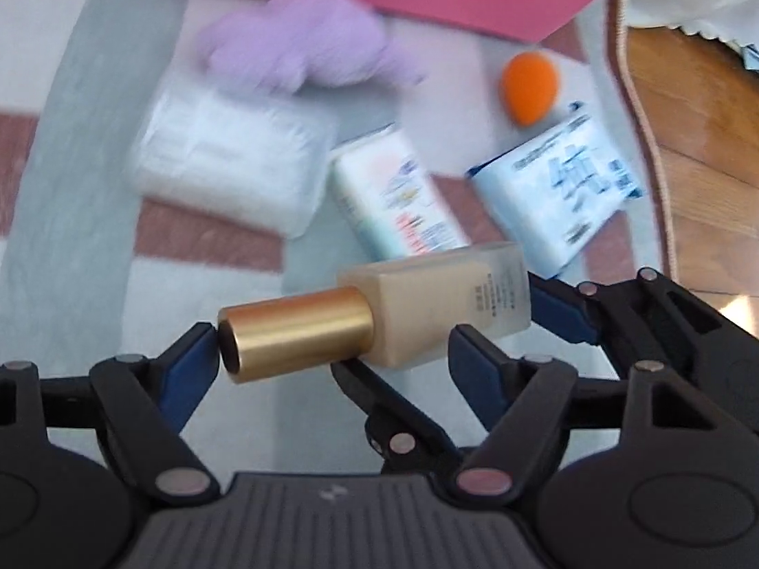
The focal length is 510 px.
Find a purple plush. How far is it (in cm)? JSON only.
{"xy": [305, 37], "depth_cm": 26.5}
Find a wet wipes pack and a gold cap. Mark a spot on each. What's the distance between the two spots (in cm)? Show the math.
Wet wipes pack: at (553, 188), depth ≈ 30.5 cm
Gold cap: at (298, 332), depth ≈ 13.8 cm
Gap across the image ≈ 15.8 cm
Depth gap = 30.5 − 13.8 = 16.7 cm
Total distance = √(gap across the image² + depth gap²) = √(15.8² + 16.7²) = 23.0 cm
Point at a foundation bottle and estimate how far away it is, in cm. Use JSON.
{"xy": [436, 298], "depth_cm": 14.8}
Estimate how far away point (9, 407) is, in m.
0.079
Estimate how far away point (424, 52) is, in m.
0.340
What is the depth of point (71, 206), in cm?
23.4
